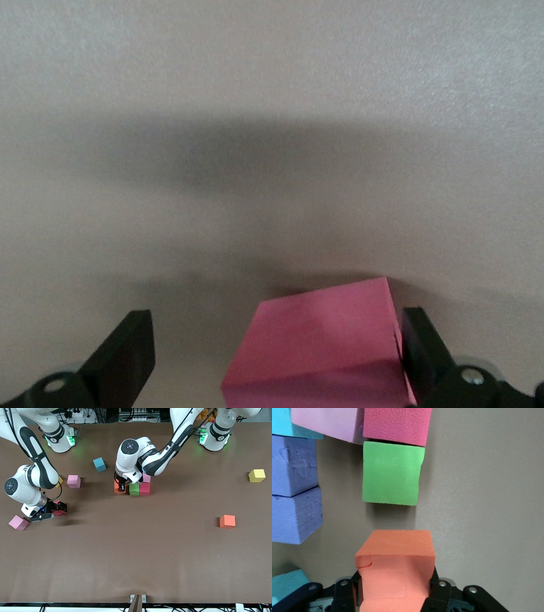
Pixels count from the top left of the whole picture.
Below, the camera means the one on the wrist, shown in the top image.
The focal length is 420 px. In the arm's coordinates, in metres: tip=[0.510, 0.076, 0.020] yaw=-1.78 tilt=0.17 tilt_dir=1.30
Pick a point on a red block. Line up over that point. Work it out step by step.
Red block: at (320, 358)
Spot straight below the gripper: (278, 315)
Error right in the picture ≈ 0.020 m
Error up in the picture ≈ 0.000 m
Picture right, in the arm's axes = (cos(yaw), sin(yaw)) = (cos(-1.78), sin(-1.78)) = (-0.208, -0.978)
Picture up, in the arm's axes = (-sin(yaw), cos(yaw)) = (0.978, -0.208)
Move = error right × picture right + error up × picture up = 0.020 × (-0.208, -0.978) + 0.000 × (0.978, -0.208) = (-0.004, -0.020) m
New position = tip + move = (0.510, 0.076) + (-0.004, -0.020) = (0.506, 0.056) m
Distance to move = √((-0.004)² + (-0.020)²) = 0.02040 m
Lined up already (within 0.02 m)? 0.02040 ≥ 0.02, so no
